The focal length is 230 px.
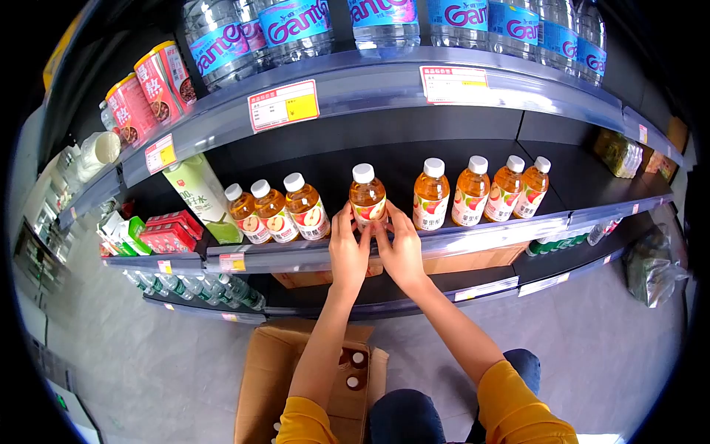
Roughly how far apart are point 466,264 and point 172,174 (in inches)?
30.90

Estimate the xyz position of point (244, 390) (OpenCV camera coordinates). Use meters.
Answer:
(-0.281, 0.426, 0.410)

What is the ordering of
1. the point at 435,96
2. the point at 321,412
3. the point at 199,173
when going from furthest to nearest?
the point at 199,173
the point at 321,412
the point at 435,96

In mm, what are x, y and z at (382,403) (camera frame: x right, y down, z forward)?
(53, 359, 347)

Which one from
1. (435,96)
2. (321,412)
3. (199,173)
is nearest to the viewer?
(435,96)

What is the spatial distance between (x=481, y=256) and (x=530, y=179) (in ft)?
1.120

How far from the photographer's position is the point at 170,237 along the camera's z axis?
415 millimetres

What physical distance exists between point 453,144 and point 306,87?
0.524 meters

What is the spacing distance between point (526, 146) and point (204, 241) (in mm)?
950

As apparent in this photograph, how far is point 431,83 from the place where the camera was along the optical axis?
17.8cm

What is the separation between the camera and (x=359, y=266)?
0.342 meters

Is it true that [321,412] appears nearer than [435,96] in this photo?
No

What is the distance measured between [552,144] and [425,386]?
87.1cm

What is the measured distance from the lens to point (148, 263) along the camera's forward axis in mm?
650

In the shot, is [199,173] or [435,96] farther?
[199,173]

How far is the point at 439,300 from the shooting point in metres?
0.298

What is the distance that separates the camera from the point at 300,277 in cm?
68.3

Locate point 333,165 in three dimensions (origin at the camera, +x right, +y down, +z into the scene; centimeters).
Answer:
(-6.0, -15.5, 60.5)

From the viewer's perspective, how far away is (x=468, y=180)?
0.337 metres

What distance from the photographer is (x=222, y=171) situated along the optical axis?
0.648 m

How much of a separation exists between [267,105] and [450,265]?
25.55 inches

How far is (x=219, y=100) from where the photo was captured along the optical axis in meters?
0.207
